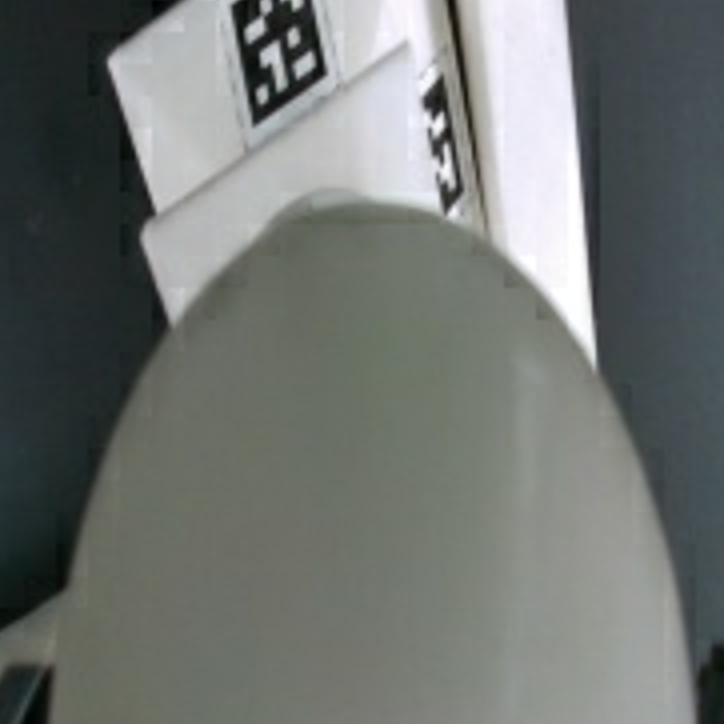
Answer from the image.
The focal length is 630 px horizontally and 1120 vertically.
Would you say the spot at pixel (594, 254) lies more than 0.4 meters from where the camera is?
=> No
Judging from the image, how far is the spot at pixel (210, 106) from the spot at pixel (622, 370)?
=> Best guess: 0.141 meters.
Which object lies further away from the lens, the spot at pixel (298, 410) or the spot at pixel (494, 94)?
=> The spot at pixel (494, 94) is further away.
Depth estimate for the spot at pixel (622, 370), please.
=> Close to 0.211 meters.
Estimate depth: the spot at pixel (534, 246).
=> I'd say 0.168 meters.
What is the depth value of the spot at pixel (210, 106)?
=> 0.164 meters from the camera.
